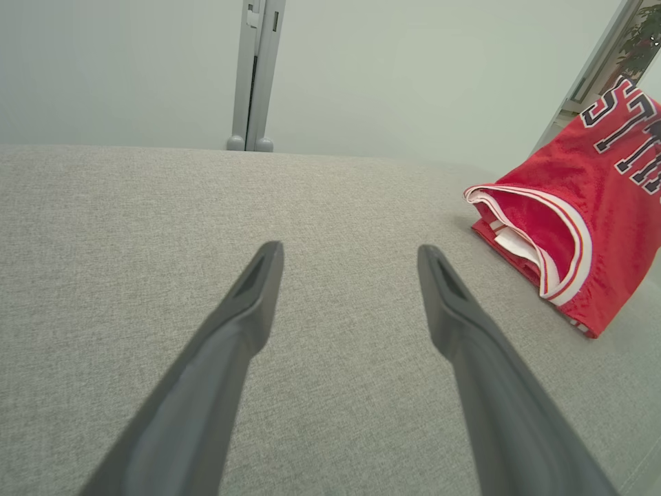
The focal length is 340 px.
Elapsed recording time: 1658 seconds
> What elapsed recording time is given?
1658 seconds
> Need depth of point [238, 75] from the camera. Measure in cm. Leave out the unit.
68.1
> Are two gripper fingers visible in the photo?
Yes, two gripper fingers reach up from the bottom of the photo.
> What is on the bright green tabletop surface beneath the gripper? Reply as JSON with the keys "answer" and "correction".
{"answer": "a piece of cloth with lettering, at the right", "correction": "the surface is grey, not bright green"}
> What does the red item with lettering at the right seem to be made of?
Fabric
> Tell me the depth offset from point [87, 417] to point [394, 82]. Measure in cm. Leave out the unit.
66.4
